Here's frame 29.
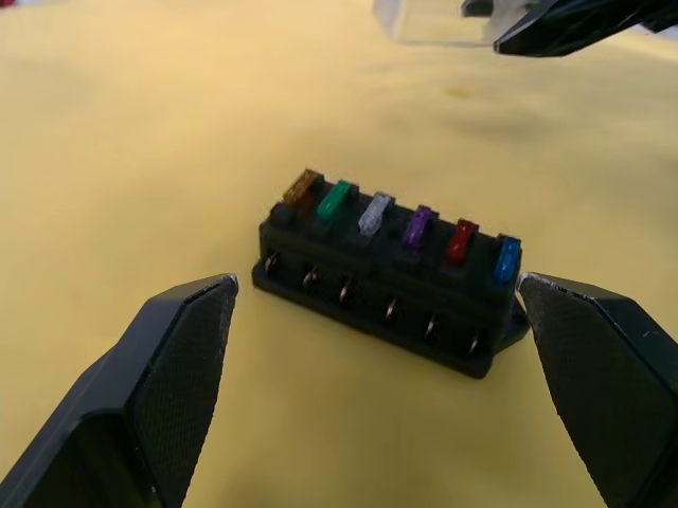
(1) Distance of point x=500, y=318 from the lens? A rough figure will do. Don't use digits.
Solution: Fourteen centimetres
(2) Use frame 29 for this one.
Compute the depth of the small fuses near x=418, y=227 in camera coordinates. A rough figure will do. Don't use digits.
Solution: Fifteen centimetres
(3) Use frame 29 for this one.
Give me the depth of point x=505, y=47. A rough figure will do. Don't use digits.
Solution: Nineteen centimetres
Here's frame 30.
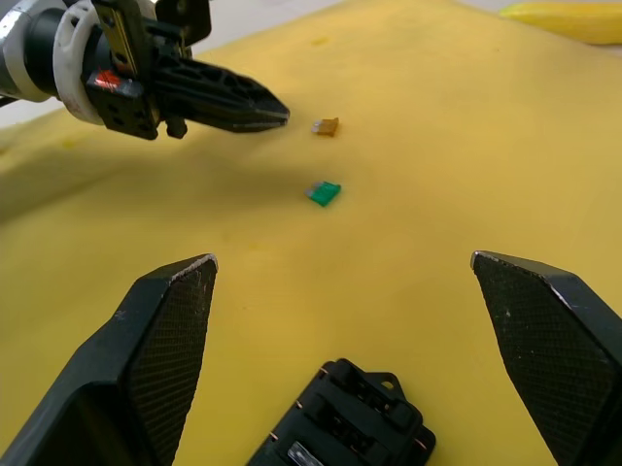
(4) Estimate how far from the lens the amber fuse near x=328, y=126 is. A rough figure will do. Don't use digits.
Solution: Twenty-nine centimetres
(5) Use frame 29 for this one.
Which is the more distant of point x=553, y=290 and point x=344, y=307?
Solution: Point x=344, y=307
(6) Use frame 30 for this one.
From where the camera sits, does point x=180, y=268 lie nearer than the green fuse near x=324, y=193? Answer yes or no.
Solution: Yes
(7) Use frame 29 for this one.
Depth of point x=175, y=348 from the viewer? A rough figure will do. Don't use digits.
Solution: Seven centimetres
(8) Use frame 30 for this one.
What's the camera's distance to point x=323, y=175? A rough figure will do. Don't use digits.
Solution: Twenty-six centimetres
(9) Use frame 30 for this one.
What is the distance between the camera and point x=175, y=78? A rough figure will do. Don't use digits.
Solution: Twenty-one centimetres
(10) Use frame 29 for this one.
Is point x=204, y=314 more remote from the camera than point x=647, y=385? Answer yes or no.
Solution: Yes
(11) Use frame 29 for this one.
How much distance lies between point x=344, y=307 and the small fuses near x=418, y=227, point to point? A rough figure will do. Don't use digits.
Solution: Four centimetres
